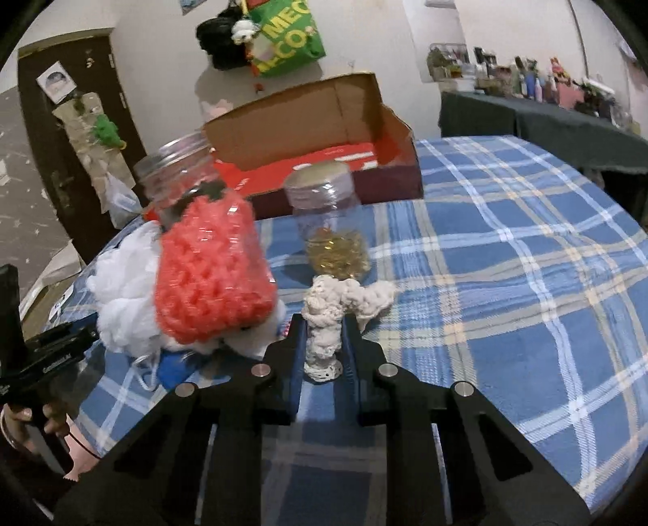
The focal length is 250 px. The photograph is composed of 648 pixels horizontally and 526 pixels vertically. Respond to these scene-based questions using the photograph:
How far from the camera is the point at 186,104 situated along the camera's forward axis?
1107 mm

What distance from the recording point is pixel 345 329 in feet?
0.352

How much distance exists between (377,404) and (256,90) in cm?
139.0

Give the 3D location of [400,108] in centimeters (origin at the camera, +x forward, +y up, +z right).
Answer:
(105.9, 75.6, 39.6)

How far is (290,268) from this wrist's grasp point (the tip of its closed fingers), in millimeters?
83

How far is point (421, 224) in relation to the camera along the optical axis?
0.200 metres

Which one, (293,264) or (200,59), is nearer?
(293,264)

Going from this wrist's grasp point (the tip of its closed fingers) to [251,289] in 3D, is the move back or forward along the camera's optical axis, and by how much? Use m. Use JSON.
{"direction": "back", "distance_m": 0.030}

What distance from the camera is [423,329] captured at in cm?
12.8

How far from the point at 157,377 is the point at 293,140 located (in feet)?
1.480

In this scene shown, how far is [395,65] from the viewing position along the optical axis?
0.915 m

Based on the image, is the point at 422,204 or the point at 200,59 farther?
the point at 200,59

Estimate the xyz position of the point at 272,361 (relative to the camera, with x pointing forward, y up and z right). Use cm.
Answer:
(8.4, -3.7, -1.8)

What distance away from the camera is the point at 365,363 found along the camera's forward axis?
82 millimetres

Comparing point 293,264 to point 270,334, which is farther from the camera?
point 293,264

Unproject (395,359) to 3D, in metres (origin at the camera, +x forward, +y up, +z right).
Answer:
(0.119, -0.053, 0.039)

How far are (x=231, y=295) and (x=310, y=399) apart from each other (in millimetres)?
69

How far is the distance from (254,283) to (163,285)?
0.040 m

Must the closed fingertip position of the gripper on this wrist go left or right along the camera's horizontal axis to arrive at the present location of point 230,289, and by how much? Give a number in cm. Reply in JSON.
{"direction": "left", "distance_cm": 3.6}

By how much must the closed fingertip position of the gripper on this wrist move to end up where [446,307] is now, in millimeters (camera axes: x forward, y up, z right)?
(2, 7, 72)

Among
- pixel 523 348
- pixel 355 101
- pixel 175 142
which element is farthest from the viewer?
pixel 355 101

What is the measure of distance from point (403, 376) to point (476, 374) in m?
0.059

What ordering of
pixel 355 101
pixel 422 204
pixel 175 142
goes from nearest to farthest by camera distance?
pixel 175 142 → pixel 422 204 → pixel 355 101

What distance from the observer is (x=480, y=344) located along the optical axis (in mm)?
108

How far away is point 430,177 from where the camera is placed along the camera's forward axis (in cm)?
27.0

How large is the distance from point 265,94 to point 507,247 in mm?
1326

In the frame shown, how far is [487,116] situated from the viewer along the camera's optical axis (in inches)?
23.74
